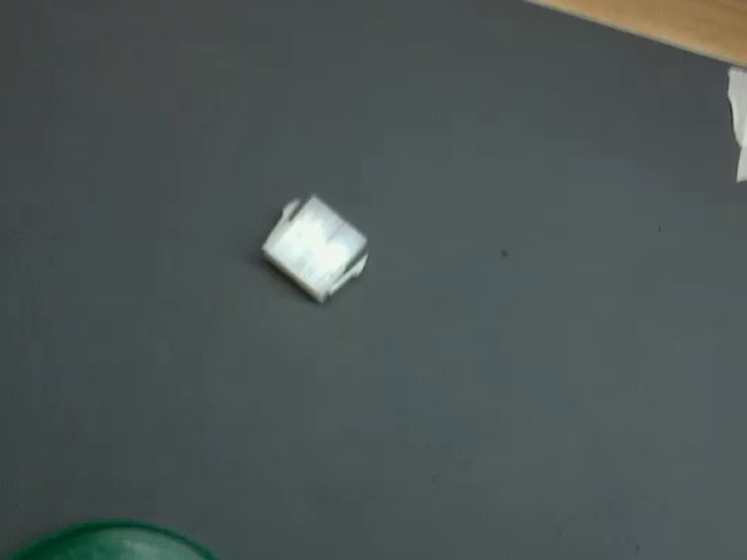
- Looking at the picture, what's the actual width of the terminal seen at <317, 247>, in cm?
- Approximately 3.1cm
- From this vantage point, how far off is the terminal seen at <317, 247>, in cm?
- Approximately 27.6cm
